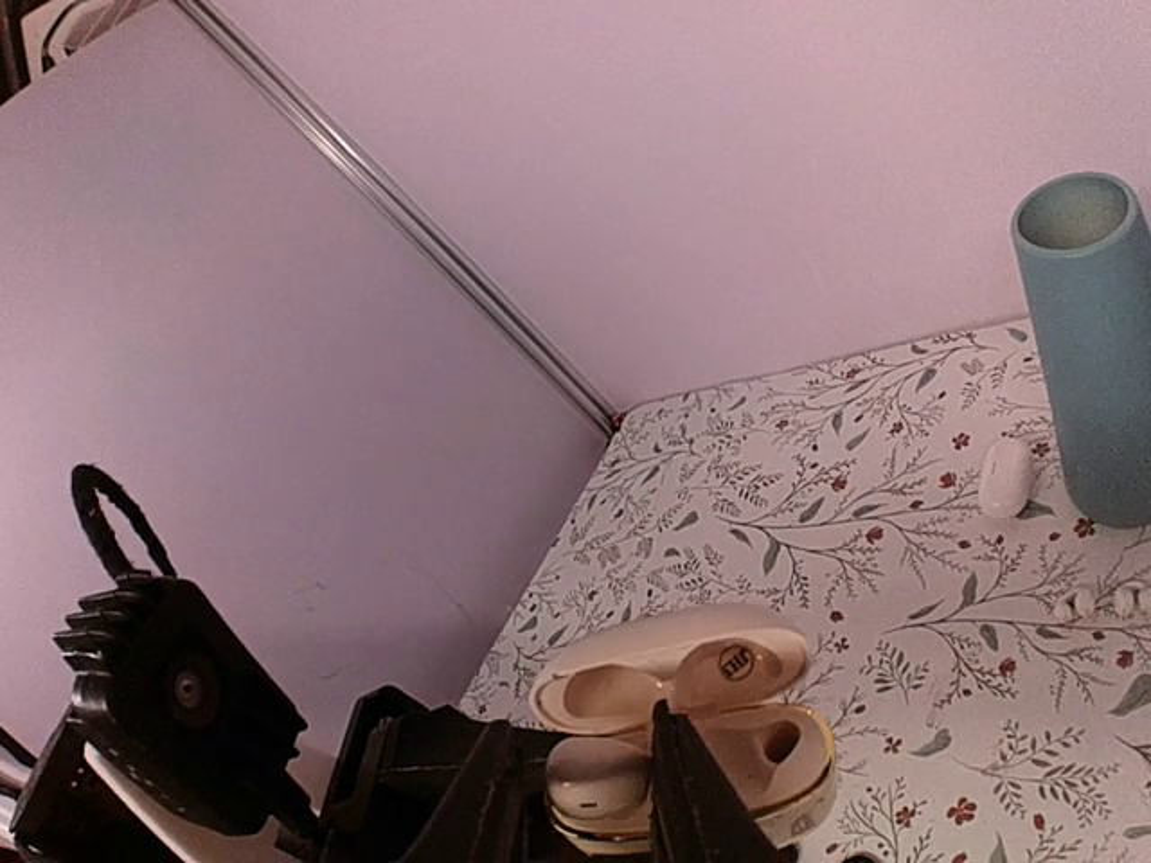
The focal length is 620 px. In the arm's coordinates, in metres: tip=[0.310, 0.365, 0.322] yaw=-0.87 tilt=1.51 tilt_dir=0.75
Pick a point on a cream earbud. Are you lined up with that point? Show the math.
Cream earbud: pixel (596, 775)
Going straight down, the gripper lands at: (610, 755)
Offset right in the image ~ -0.003 m
Offset up in the image ~ -0.004 m
Image right, in the arm's axes = (cos(yaw), sin(yaw)) = (cos(-0.87), sin(-0.87)) = (0.645, -0.764)
Image up, in the arm's axes = (-sin(yaw), cos(yaw)) = (0.764, 0.645)
Move = offset right * image right + offset up * image up = -0.003 * (0.645, -0.764) + (-0.004) * (0.764, 0.645) = (-0.005, 0.000) m
Target = tip + move = (0.310, 0.365) + (-0.005, 0.000) = (0.305, 0.365) m
Distance to move = sqrt((-0.005)**2 + 0.000**2) = 0.005 m
Lined up (within 0.02 m)? 0.005 < 0.02, so yes
